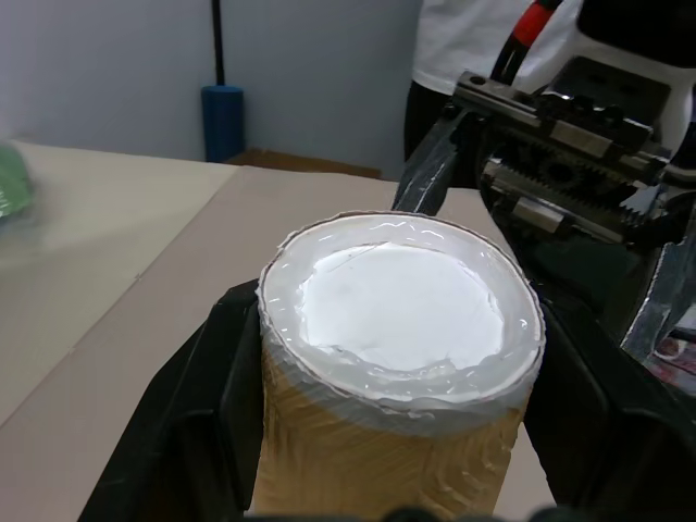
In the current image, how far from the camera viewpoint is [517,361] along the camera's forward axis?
66 millimetres

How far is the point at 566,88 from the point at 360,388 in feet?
0.38

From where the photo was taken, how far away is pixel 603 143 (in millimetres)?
121

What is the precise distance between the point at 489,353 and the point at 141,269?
417 mm

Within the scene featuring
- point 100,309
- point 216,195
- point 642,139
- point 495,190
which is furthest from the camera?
point 216,195

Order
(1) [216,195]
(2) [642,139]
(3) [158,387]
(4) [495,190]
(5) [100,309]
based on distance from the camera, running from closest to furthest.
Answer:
(3) [158,387] → (2) [642,139] → (4) [495,190] → (5) [100,309] → (1) [216,195]

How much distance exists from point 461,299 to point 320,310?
0.03m

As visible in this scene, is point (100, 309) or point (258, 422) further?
point (100, 309)

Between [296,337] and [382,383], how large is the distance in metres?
0.01

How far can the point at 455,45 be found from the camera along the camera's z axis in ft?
2.85

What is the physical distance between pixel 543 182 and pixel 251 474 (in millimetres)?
122

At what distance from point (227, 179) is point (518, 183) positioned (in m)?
0.56

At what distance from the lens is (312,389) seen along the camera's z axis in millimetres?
64

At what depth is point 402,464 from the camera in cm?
6.6

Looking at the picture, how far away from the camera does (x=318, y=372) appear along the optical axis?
0.210 ft

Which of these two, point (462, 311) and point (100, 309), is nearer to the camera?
point (462, 311)

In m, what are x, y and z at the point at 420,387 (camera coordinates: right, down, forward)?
(0.011, 0.018, 0.063)

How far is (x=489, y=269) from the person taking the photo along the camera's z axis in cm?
8.3

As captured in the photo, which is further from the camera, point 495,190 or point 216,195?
point 216,195

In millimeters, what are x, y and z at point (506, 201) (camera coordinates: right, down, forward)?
(54, -21, 146)

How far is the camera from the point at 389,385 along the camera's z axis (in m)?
0.06

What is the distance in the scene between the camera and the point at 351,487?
0.07 m

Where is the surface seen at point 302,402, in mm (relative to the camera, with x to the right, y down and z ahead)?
(-7, 22, 67)
